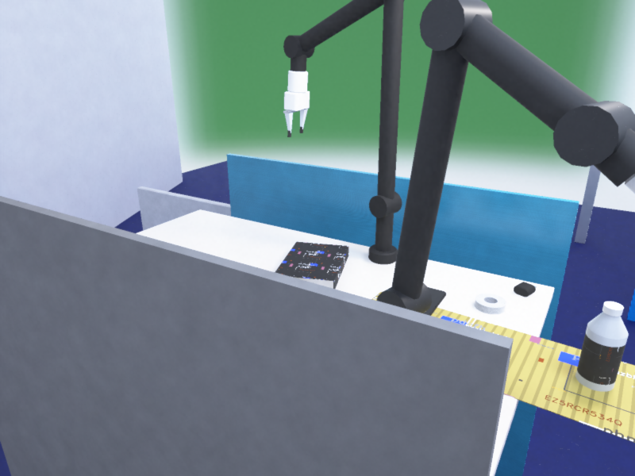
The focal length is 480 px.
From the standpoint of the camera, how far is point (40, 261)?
0.91 m

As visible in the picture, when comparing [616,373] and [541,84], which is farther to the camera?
[616,373]

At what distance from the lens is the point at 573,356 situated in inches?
38.29

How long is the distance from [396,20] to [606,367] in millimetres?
892

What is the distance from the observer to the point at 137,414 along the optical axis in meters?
0.90

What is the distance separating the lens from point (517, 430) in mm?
1659

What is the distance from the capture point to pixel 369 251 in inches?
55.54

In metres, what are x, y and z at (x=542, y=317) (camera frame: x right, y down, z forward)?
(0.526, 0.187, 1.116)

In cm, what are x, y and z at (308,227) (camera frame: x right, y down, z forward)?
(-3.6, -4.2, 186.2)

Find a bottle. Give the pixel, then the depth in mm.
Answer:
(602, 349), 846 mm

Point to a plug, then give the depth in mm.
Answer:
(525,289), 1201 mm

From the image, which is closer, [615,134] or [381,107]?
[615,134]

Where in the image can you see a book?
(315,262)

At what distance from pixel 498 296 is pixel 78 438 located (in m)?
1.04

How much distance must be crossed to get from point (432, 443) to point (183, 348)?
0.40 meters

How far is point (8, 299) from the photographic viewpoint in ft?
3.41

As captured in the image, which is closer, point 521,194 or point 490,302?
point 490,302

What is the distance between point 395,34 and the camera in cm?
118.5

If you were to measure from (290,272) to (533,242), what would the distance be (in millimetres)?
742

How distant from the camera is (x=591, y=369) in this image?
0.87 metres
